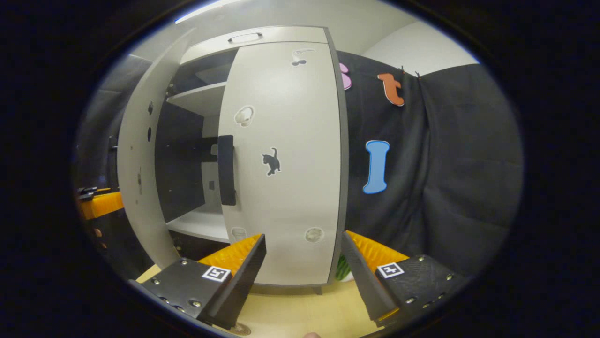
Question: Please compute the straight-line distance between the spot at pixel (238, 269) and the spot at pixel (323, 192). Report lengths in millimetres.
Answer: About 232 millimeters

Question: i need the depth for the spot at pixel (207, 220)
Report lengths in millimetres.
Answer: About 402 millimeters

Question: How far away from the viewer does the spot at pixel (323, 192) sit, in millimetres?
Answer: About 289 millimeters

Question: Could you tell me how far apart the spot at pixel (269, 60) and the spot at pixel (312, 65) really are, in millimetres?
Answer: About 104 millimeters

